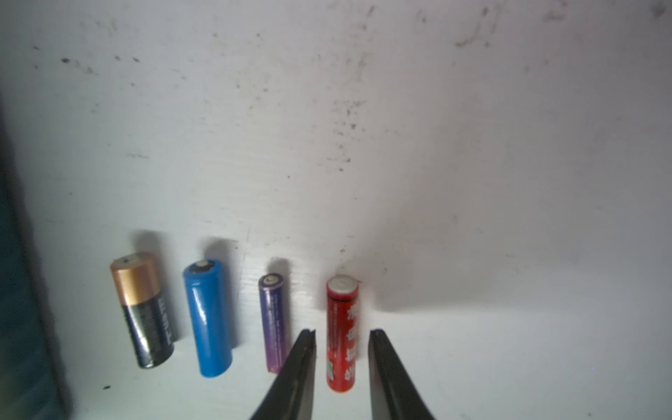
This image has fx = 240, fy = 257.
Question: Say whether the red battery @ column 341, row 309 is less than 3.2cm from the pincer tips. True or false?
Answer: true

